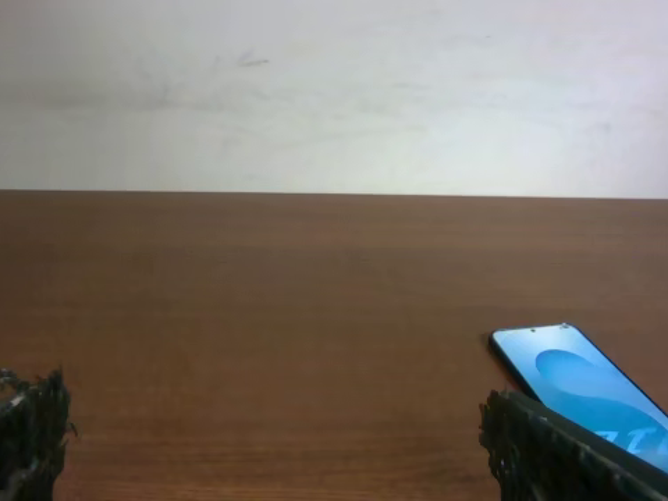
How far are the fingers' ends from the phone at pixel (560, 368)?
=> approximately 322 mm
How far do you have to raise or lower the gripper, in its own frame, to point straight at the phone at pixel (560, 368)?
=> down by 154 mm
